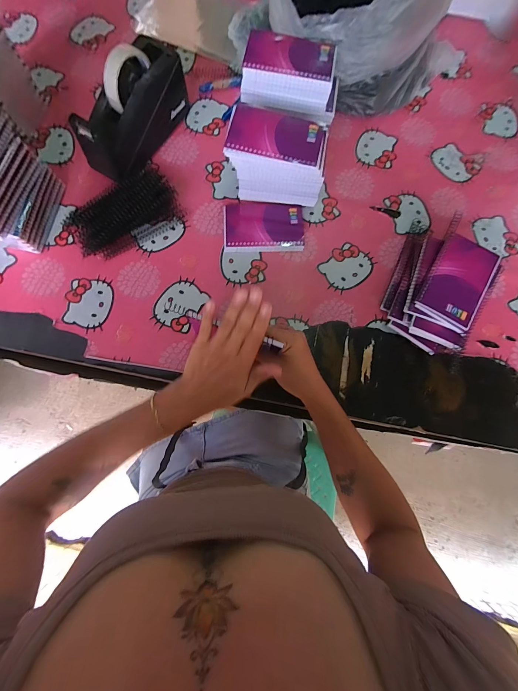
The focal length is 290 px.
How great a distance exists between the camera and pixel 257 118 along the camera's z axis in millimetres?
416

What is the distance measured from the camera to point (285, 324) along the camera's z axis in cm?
45.9

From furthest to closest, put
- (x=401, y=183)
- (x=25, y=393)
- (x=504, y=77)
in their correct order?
1. (x=25, y=393)
2. (x=504, y=77)
3. (x=401, y=183)

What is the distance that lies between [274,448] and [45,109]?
2.544 feet

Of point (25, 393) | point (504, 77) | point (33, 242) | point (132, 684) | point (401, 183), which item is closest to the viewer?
point (132, 684)

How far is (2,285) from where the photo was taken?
46.1 cm

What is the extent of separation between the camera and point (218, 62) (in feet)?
1.930

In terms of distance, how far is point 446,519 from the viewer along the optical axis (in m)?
1.269

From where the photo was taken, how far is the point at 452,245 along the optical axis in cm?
43.4

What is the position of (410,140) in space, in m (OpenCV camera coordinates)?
(0.285, -0.385, 0.547)

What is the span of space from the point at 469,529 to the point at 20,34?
2.109 m

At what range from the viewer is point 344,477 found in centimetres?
38.9

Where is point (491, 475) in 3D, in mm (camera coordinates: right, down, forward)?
(1045, 584, 1305)

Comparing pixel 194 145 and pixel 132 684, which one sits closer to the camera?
pixel 132 684

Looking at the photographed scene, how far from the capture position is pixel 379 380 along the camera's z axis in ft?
1.464

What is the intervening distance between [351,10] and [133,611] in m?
0.734

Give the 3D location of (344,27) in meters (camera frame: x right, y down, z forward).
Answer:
(0.128, -0.476, 0.436)

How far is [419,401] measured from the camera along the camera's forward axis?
1.460 ft

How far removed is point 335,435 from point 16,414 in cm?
147.7

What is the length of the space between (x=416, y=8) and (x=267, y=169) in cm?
33.4

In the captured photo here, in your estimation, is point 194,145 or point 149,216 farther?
point 194,145

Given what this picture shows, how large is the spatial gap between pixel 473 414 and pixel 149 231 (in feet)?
1.917

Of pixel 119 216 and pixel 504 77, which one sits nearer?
pixel 119 216
